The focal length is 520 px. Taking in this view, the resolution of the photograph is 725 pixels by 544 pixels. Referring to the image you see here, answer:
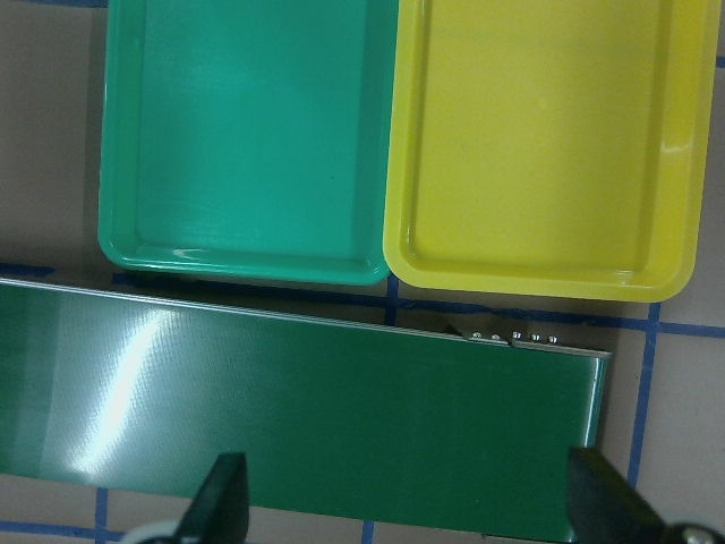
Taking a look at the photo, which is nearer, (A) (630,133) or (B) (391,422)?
(B) (391,422)

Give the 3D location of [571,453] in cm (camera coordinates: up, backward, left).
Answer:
(-5.1, -14.4, -5.6)

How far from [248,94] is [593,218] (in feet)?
1.065

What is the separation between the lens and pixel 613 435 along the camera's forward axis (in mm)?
482

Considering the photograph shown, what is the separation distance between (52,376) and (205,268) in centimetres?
14.1

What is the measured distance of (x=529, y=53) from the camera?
1.507 feet

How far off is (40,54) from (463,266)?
415 millimetres

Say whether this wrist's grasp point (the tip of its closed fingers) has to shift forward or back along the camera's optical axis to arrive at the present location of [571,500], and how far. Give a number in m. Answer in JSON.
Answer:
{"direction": "back", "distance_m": 0.018}

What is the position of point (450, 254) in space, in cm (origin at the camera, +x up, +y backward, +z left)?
(1.3, -47.0, -7.3)

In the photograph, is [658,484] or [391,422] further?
[658,484]

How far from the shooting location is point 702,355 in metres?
0.479

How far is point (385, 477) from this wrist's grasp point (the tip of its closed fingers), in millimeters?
270

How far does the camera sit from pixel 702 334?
478 mm

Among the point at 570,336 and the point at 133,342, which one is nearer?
the point at 133,342

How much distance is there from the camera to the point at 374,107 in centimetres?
46.0

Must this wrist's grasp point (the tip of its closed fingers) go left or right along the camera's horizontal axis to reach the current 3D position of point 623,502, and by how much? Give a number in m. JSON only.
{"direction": "right", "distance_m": 0.045}

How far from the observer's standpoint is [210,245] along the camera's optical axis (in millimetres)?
465

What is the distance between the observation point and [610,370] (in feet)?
1.571

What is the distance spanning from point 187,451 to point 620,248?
1.332ft

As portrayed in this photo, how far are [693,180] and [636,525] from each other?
1.378 feet

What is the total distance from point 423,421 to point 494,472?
7.0 cm

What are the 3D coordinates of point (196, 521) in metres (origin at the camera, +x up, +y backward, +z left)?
(-0.054, -0.111, 0.037)

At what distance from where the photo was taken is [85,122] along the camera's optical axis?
459mm

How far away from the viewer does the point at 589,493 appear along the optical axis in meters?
0.130

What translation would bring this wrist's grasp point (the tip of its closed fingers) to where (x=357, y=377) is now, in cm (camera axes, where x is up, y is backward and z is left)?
(-2.4, -24.5, 2.0)
